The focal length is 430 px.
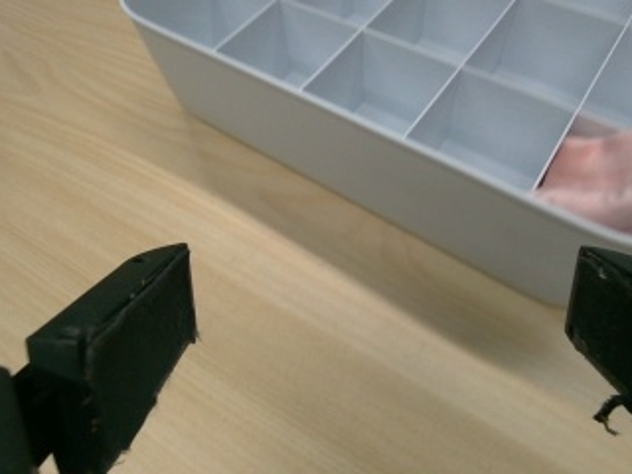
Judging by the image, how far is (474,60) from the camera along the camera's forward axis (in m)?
0.236

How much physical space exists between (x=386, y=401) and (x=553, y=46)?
238mm

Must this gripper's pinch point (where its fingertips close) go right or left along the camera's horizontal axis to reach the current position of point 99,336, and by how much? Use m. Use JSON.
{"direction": "left", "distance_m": 0.046}

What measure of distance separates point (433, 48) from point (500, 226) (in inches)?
7.54

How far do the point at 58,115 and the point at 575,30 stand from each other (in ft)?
1.134

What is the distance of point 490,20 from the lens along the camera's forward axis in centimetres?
27.6

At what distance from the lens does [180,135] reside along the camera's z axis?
291mm

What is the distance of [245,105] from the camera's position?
0.226m

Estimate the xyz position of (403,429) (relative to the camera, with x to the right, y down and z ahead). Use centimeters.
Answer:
(3.9, 8.6, 18.7)

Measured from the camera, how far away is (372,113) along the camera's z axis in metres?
0.281

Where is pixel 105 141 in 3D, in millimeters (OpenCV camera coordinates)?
(-140, -64, 295)

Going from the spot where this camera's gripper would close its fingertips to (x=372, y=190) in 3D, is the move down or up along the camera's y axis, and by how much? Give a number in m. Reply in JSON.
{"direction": "up", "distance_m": 0.033}

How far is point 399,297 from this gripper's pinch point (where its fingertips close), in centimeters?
11.3

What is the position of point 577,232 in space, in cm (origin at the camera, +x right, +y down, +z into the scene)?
(9.3, -0.2, 14.6)

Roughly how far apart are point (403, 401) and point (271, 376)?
63 mm

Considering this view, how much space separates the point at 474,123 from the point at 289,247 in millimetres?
129

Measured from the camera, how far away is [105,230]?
25.8cm

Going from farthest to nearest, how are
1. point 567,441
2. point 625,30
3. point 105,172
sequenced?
1. point 105,172
2. point 625,30
3. point 567,441

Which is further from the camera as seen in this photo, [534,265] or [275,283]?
[275,283]

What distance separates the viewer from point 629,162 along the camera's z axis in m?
0.178

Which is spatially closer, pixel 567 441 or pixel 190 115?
pixel 567 441

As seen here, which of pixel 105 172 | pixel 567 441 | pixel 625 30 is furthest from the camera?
pixel 105 172

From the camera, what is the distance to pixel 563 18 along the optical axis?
246 millimetres

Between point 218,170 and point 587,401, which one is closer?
point 587,401

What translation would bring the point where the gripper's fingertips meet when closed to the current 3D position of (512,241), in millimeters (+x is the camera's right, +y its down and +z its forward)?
(68, -6, 67)

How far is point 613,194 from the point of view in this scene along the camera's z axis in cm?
15.3

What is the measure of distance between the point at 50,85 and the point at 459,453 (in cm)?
36.2
